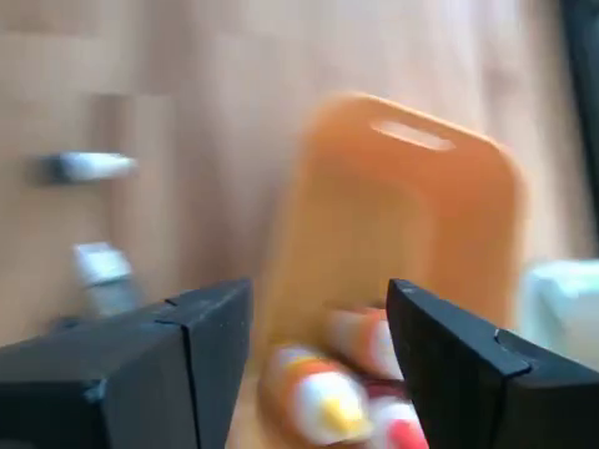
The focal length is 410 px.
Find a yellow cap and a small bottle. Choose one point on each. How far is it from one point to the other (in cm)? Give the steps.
Yellow cap: pixel (342, 417), depth ≈ 17.3 cm
Small bottle: pixel (317, 397), depth ≈ 18.1 cm
Offset in the image plane ≈ 1.1 cm
Depth offset = 18.1 − 17.3 = 0.8 cm
Distance = √(offset in the image plane² + depth offset²) = √(1.1² + 0.8²) = 1.4 cm
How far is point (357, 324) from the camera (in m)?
0.223
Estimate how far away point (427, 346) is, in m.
0.083
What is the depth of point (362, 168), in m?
0.302
